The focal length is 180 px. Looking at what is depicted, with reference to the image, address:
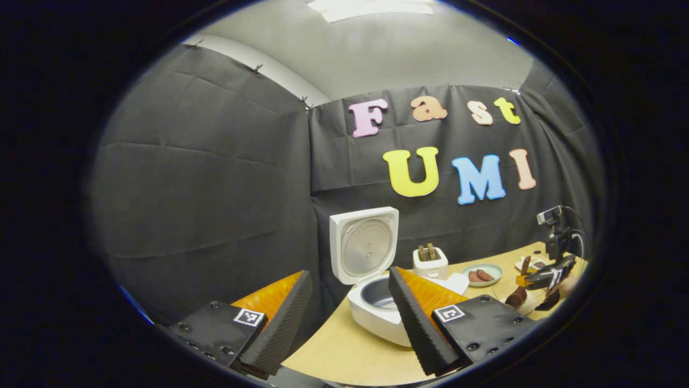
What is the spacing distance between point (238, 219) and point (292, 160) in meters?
0.59

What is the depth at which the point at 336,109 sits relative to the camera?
1238 millimetres

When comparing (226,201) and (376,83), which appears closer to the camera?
(226,201)

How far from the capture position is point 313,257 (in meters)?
1.10

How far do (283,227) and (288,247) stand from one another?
0.14 meters

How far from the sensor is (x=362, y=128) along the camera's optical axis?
44.51 inches

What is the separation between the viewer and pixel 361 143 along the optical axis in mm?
1113

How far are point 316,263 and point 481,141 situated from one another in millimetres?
1472

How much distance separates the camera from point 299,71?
6.421 feet

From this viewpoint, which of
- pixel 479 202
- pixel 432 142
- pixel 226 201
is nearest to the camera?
pixel 226 201

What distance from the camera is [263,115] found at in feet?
2.82

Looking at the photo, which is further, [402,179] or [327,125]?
[327,125]

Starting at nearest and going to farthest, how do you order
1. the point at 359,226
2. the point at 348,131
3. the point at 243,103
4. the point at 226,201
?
the point at 359,226 < the point at 226,201 < the point at 243,103 < the point at 348,131

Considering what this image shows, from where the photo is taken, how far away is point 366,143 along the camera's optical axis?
1100 millimetres

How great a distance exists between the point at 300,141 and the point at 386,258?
107.2cm

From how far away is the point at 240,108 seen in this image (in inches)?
26.90

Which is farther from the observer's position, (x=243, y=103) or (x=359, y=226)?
(x=243, y=103)

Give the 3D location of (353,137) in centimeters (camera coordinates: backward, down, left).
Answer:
(-114.6, -47.5, -5.8)

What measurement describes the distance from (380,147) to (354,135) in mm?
225

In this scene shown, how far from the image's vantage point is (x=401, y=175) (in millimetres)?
985

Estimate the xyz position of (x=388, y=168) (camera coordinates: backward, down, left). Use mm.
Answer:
(-1028, -197, -268)

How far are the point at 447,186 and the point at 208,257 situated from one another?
4.151 feet

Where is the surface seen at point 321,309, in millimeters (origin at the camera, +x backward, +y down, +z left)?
(-1020, 964, 181)
